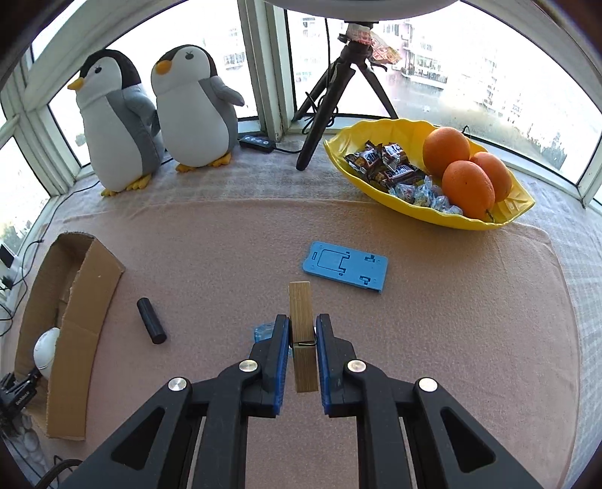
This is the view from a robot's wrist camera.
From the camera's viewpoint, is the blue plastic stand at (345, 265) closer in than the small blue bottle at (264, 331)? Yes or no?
No.
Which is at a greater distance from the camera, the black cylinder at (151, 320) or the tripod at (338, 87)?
The tripod.
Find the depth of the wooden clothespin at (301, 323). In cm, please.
11.5 cm.
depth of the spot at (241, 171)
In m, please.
0.323 m.
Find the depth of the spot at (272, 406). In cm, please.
6.0 cm.
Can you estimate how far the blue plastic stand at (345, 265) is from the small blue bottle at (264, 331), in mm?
96 mm.
